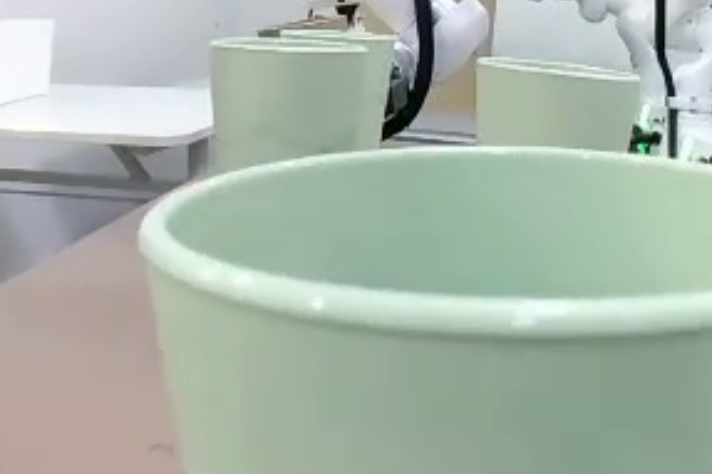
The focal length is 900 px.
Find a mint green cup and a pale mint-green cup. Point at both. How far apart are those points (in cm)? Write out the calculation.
Mint green cup: pixel (289, 98), depth ≈ 45.6 cm
Pale mint-green cup: pixel (554, 105), depth ≈ 42.4 cm
Difference across the image ≈ 13.3 cm
Depth difference = 45.6 - 42.4 = 3.2 cm
Straight-line distance = √(difference across the image² + depth difference²) = √(13.3² + 3.2²) = 13.7 cm
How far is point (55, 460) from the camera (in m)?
0.357
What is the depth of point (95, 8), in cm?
241.6
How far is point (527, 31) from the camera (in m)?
3.382
